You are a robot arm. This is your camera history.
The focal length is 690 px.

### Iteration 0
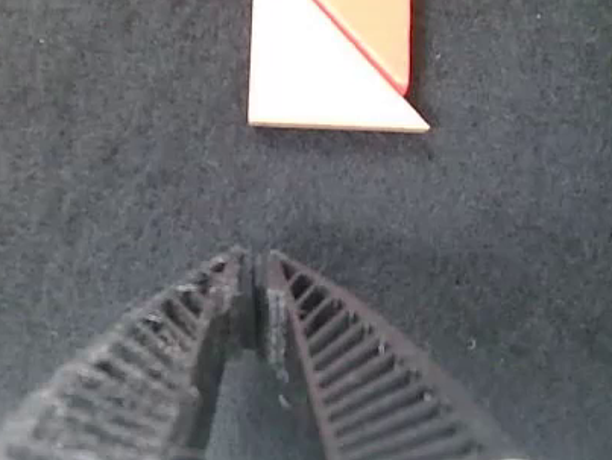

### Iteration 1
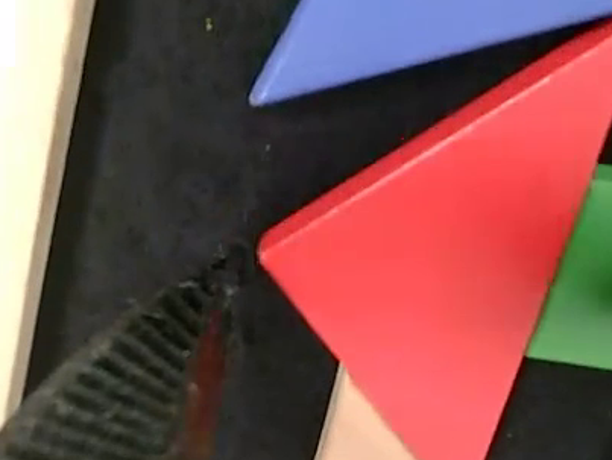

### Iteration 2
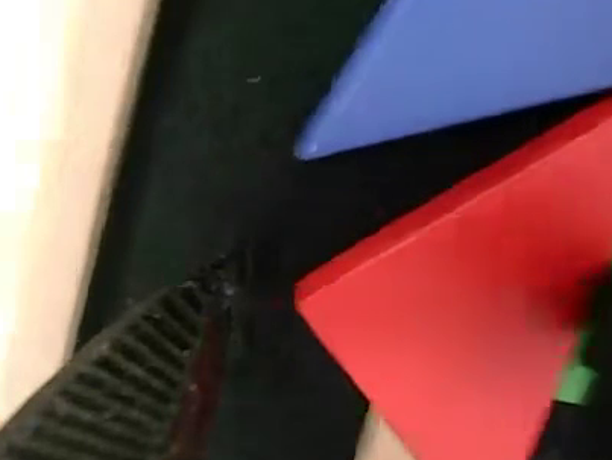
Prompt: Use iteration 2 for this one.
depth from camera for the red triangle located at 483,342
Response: 12.7 centimeters

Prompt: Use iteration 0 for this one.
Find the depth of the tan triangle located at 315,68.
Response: 13.1 centimeters

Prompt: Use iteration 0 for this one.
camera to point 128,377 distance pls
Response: 9.4 centimeters

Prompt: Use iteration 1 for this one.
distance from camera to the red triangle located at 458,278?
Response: 12.1 centimeters

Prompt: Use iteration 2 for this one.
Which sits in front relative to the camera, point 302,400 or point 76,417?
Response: point 76,417

